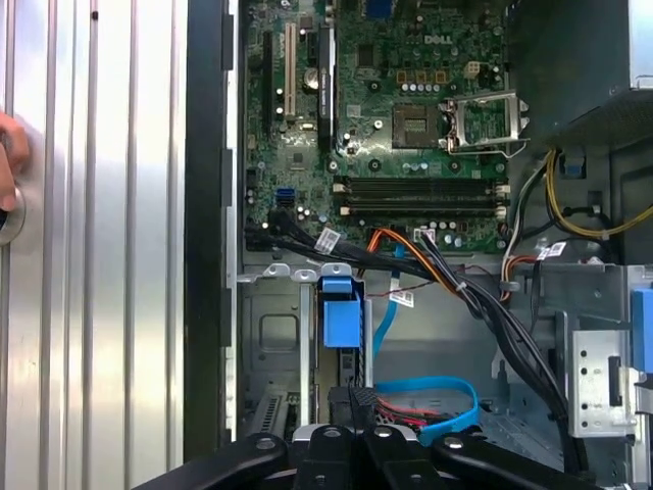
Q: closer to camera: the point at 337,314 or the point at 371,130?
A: The point at 337,314.
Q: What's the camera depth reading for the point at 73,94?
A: Approx. 39.3cm.
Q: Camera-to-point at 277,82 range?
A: Approx. 37.4cm.
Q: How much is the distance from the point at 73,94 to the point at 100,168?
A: Approx. 7.9cm.
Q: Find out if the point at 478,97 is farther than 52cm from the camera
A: Nope.
